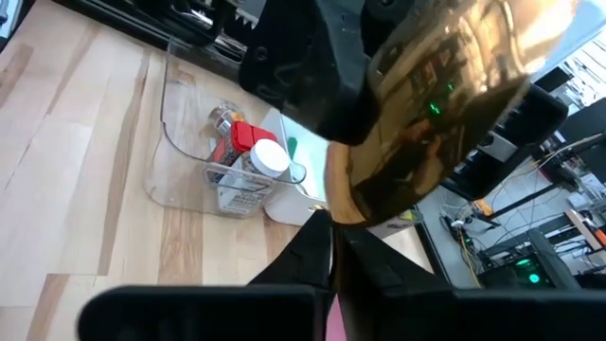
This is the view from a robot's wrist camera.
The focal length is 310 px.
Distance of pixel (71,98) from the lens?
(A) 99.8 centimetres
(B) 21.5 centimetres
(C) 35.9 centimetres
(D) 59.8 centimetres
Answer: C
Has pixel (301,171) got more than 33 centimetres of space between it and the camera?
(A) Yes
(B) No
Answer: A
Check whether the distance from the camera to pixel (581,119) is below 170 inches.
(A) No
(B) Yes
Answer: B
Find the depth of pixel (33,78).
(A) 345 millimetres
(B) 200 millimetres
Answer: A
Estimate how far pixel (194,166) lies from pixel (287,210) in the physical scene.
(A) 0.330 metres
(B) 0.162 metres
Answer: B
